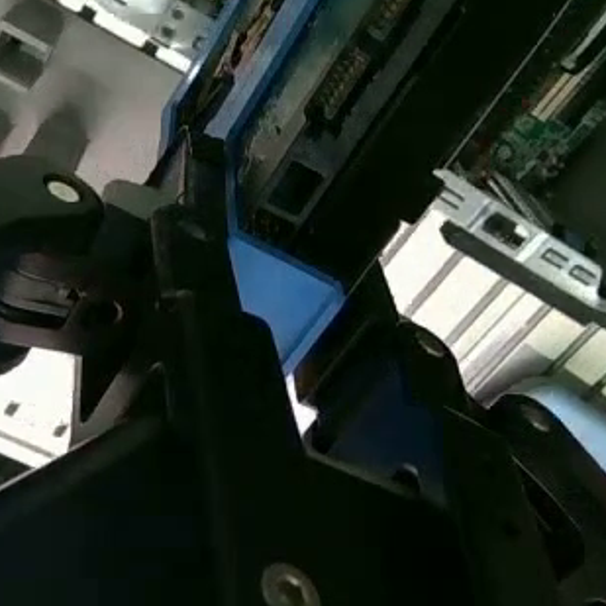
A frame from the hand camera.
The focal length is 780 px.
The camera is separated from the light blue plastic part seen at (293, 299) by 0.12 m.
